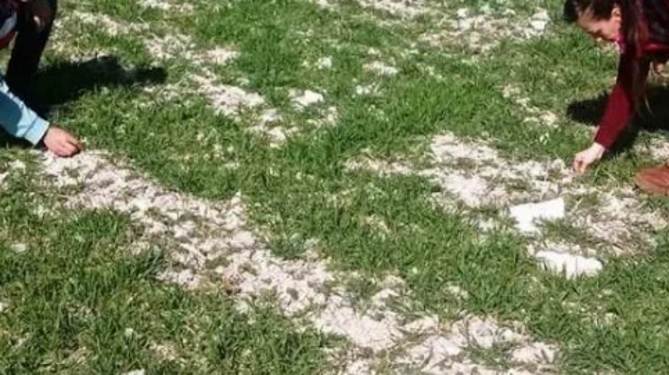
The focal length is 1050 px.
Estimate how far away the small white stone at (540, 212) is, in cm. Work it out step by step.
Edge pixels: (509, 216), (565, 206)
Real size ≈ 30.1 cm
Size in pixels = √((565 - 509)² + (216 - 206)²) = 57 px
Depth = focal length · real size / size in pixels = 1050 · 30.1 / 57 = 554.5 cm
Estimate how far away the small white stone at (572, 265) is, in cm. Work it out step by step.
Edge pixels: (534, 257), (602, 267)
Real size ≈ 33.1 cm
Size in pixels = √((602 - 534)² + (267 - 257)²) = 69 px
Depth = focal length · real size / size in pixels = 1050 · 33.1 / 69 = 503.7 cm
